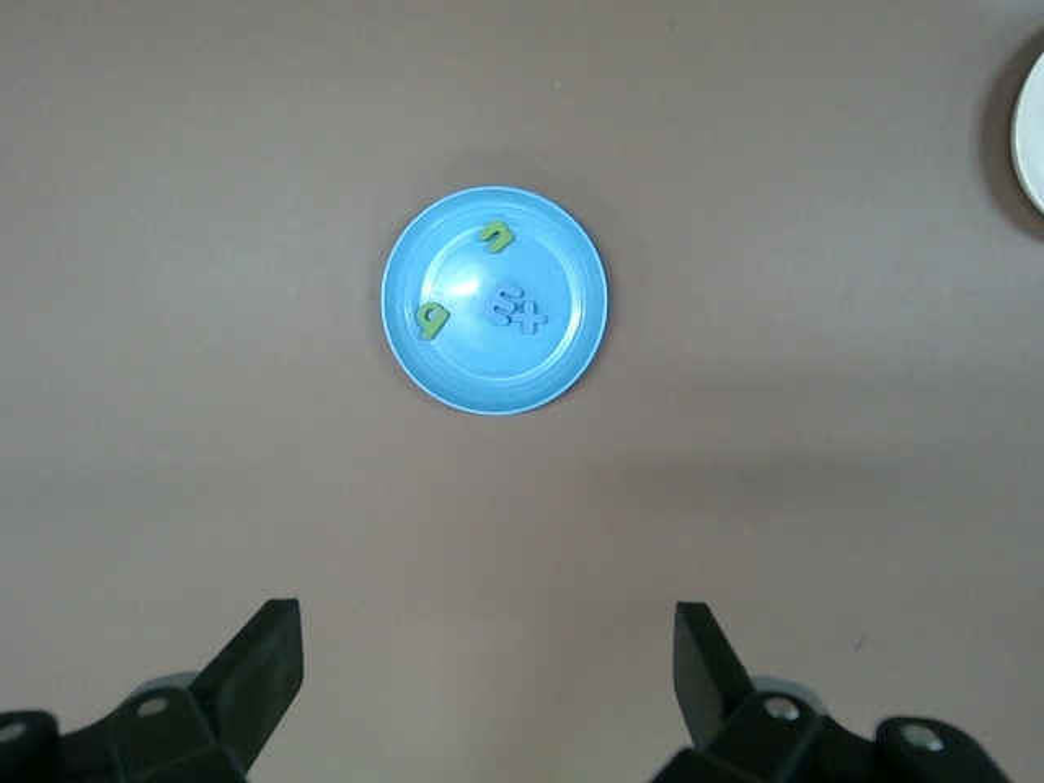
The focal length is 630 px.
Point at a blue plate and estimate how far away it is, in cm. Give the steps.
Pixel: (418, 351)
Edge pixels: (380, 300), (609, 300)
Apparent size = 609 − 380 = 229 px
Actual size ≈ 20.1 cm
Depth = focal length × actual size ÷ apparent size = 630 × 20.1 ÷ 229 = 55.3 cm
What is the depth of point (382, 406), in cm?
59.2
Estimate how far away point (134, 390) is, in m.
0.593
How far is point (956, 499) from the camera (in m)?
0.595
